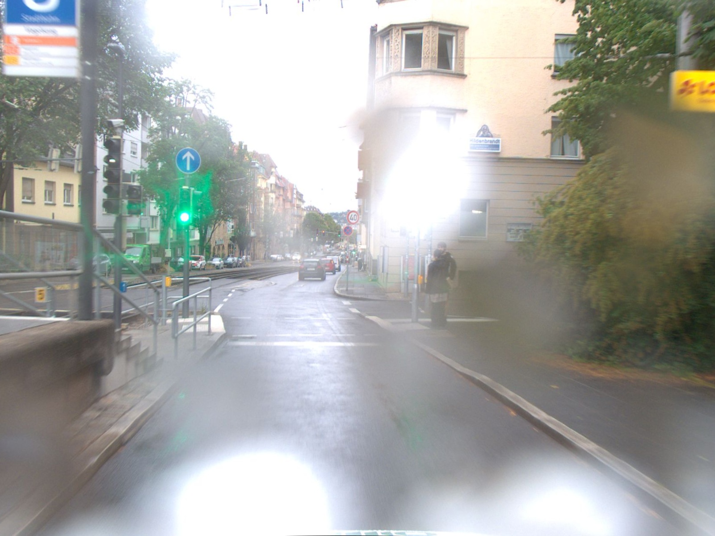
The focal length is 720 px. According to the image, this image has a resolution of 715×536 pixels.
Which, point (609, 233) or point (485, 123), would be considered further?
point (485, 123)

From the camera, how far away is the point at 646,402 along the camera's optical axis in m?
7.47

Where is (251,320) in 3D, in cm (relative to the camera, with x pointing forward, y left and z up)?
(1712, 252, -120)

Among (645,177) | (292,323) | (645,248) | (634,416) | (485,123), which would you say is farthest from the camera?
(485,123)

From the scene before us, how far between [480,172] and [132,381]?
74.8ft

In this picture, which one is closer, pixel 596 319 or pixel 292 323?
pixel 596 319

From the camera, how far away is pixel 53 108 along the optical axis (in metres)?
34.0

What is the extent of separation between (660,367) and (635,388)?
1.73 m

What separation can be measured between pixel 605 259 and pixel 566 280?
26.7 inches

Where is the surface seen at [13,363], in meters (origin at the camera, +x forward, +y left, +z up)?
(4.62, 2.22, -0.59)

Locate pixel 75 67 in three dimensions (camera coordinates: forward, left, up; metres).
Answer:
(7.02, 2.77, 1.88)

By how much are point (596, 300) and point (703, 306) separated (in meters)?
1.79

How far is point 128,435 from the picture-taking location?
606 cm

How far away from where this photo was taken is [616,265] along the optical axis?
969cm

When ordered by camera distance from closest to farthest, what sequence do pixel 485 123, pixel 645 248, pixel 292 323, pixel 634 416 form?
pixel 634 416 → pixel 645 248 → pixel 292 323 → pixel 485 123

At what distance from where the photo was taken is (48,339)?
17.6 ft

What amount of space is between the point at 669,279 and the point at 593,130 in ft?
36.9

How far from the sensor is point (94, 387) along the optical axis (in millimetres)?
6891

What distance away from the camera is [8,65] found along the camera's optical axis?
22.9 ft

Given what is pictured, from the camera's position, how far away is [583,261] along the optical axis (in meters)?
10.5

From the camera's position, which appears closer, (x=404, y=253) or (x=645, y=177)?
(x=645, y=177)

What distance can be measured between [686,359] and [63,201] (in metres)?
50.7

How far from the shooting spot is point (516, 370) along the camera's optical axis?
31.1 ft
